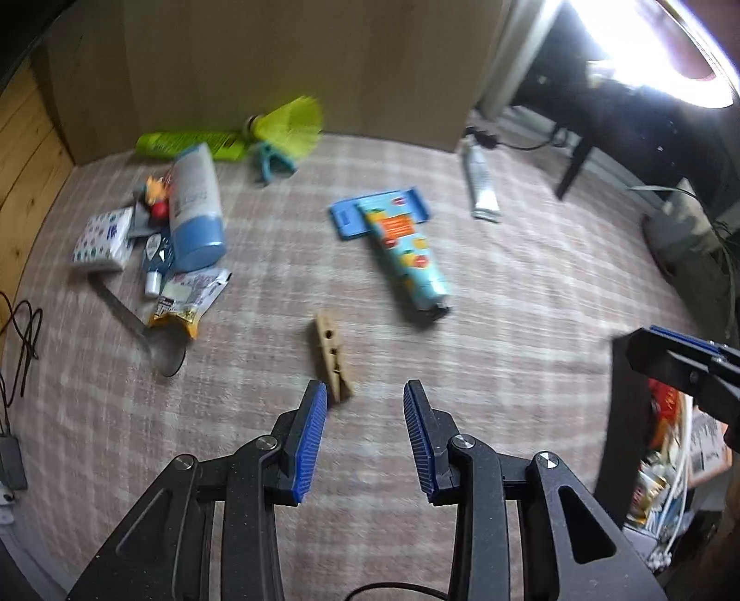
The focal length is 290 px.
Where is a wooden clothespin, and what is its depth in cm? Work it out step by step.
Position in the image: (332, 356)
Edge pixels: (322, 308), (343, 400)
Span in pixels = √((343 - 322)² + (400 - 308)²) = 94 px
Real span ≈ 6.3 cm
Distance from the camera = focal length × real span / span in pixels = 290 × 6.3 / 94 = 19.4 cm
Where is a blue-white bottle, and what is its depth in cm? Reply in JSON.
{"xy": [194, 213], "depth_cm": 18.3}
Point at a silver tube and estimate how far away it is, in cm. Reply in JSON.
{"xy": [481, 185], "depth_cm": 26.4}
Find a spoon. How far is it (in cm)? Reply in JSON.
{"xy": [167, 351], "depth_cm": 17.8}
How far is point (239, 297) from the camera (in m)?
0.20
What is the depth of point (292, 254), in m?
0.21
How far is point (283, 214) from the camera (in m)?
0.23
